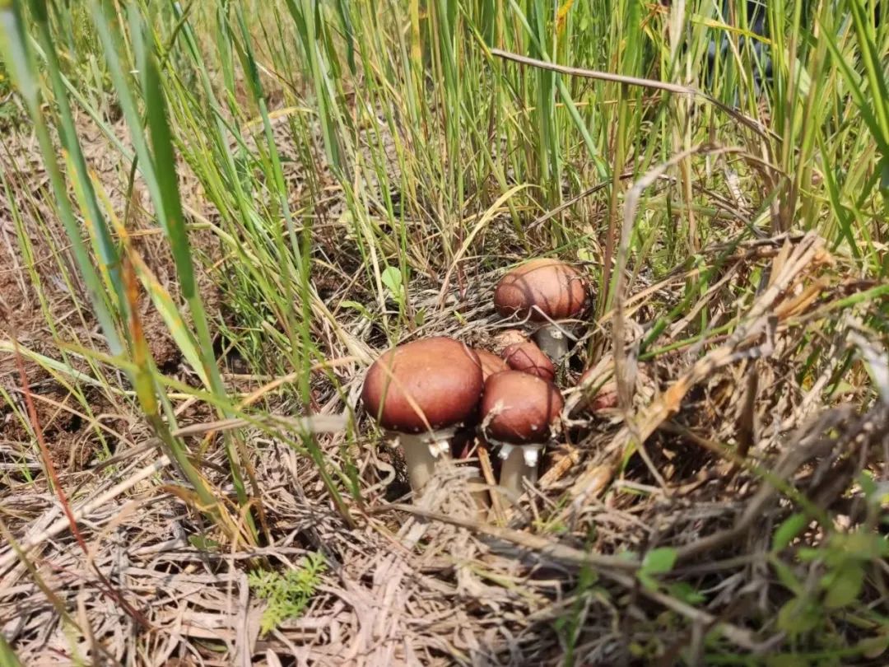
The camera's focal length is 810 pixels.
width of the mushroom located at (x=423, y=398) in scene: 2.2 inches
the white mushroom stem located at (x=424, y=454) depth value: 16.8 inches
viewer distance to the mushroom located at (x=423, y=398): 15.4 inches
